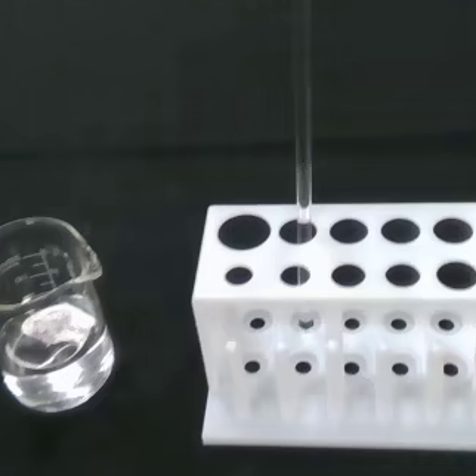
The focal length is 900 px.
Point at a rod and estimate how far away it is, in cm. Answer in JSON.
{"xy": [302, 86], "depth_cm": 46.7}
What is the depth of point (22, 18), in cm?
87.3
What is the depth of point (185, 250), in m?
0.622
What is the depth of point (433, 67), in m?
0.756
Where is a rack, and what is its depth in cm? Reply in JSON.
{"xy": [420, 321], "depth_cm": 48.2}
